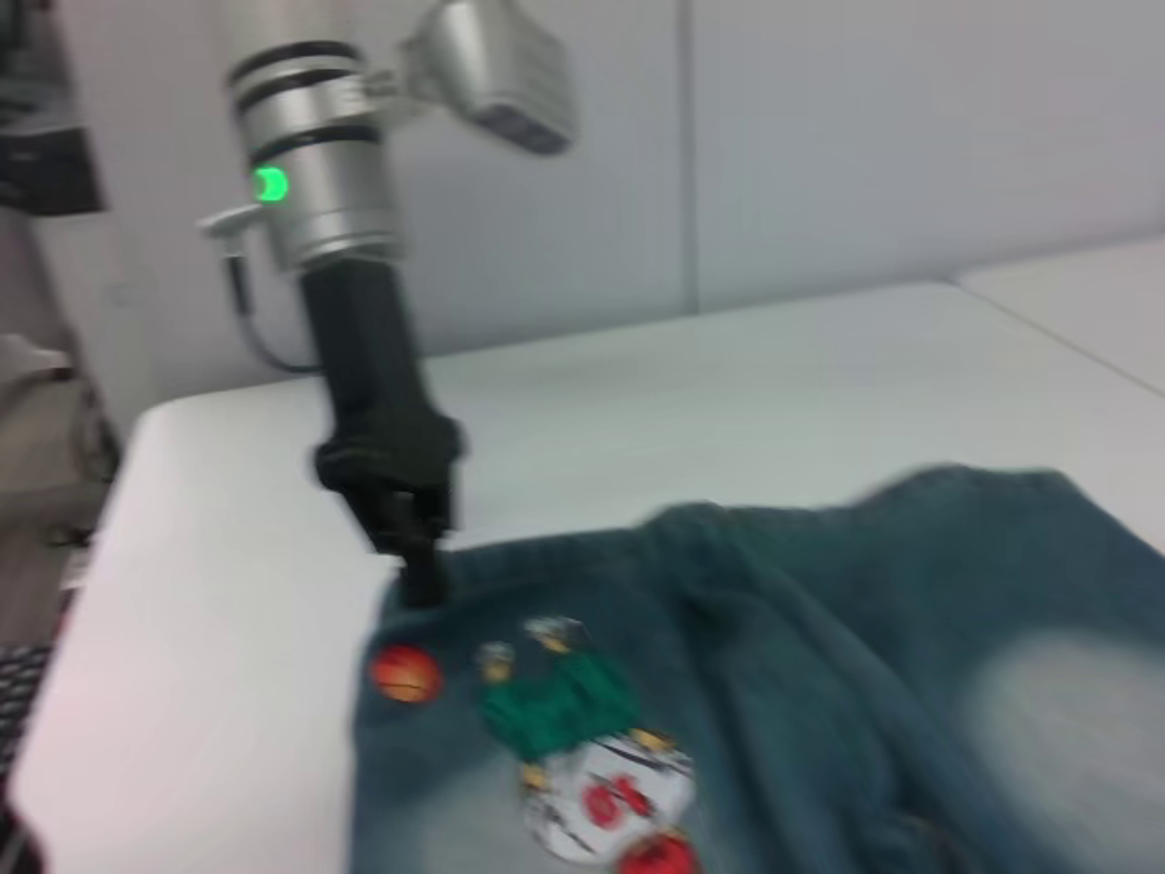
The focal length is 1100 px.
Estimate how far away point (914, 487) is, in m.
0.51
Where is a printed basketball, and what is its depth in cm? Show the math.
Position in the image: (405, 676)
Opposite edges: (370, 673), (441, 673)
Apparent span = 441 - 370 = 71 px
Physical span ≈ 2.7 cm
Depth = focal length × physical span / apparent span = 1100 × 2.7 / 71 = 41.8 cm
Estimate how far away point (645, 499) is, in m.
0.55
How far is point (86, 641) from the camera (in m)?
0.49
